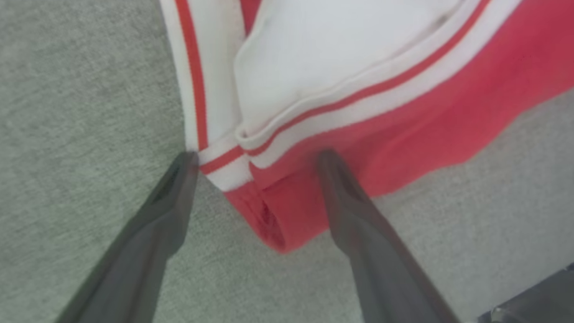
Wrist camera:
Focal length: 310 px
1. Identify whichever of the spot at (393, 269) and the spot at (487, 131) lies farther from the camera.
The spot at (487, 131).
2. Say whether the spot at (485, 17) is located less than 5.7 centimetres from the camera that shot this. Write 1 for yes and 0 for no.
0
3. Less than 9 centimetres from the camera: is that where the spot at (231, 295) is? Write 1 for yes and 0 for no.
0
